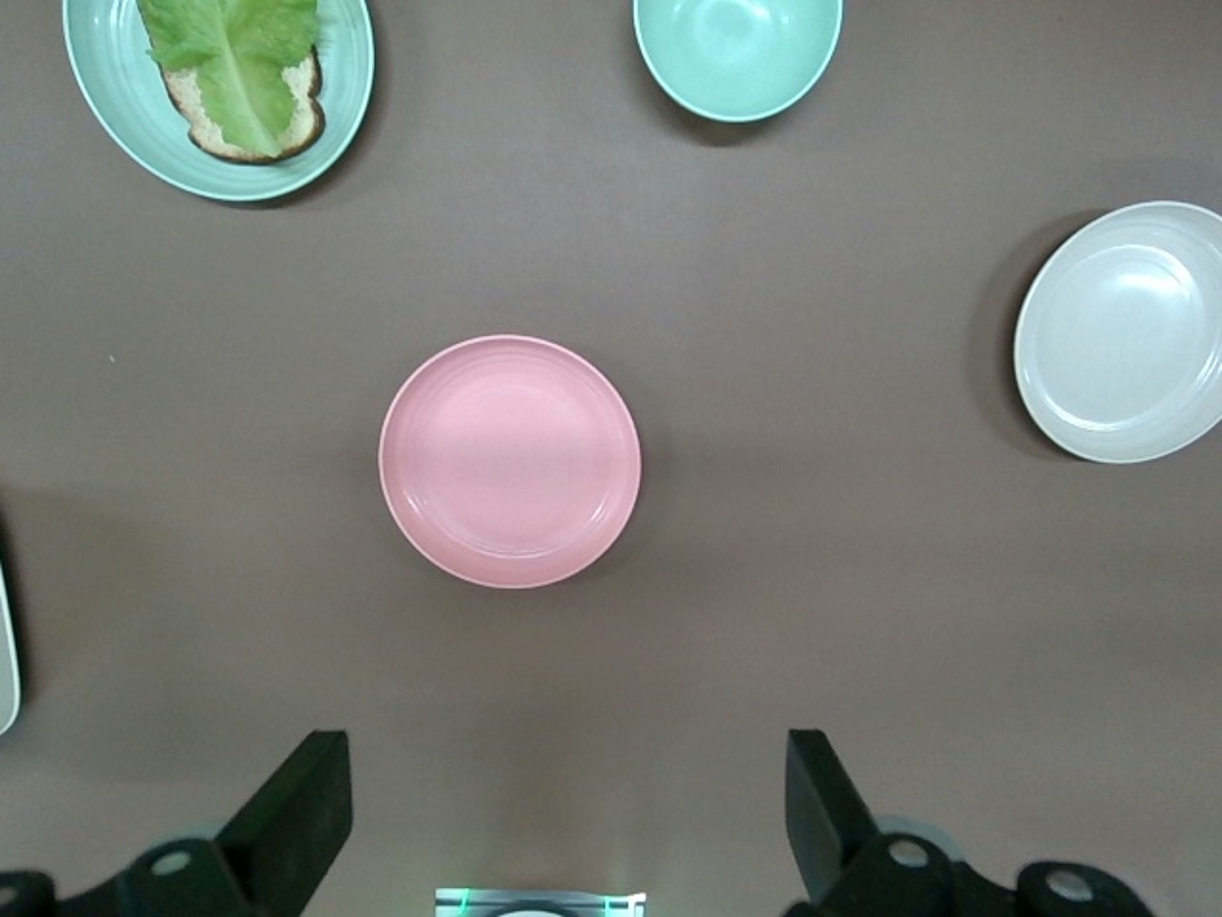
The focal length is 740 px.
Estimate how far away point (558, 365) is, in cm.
56.1
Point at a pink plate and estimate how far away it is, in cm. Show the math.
Position in the image: (510, 449)
Endpoints: (380, 445), (637, 477)
Span in the image = sqrt((637 - 380)**2 + (477 - 445)**2) = 259 px
Actual span ~ 19.6 cm
Distance = focal length * actual span / span in the image = 740 * 19.6 / 259 = 56.0 cm
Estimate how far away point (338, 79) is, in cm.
51.1
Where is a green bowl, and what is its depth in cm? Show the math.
Position in the image: (732, 58)
Endpoints: (646, 61), (827, 61)
Span in the image = 827 - 646 = 181 px
Actual span ~ 12.1 cm
Distance = focal length * actual span / span in the image = 740 * 12.1 / 181 = 49.5 cm
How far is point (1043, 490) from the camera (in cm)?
60.6
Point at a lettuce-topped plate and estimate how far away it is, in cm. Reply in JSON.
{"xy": [117, 71], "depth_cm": 50.0}
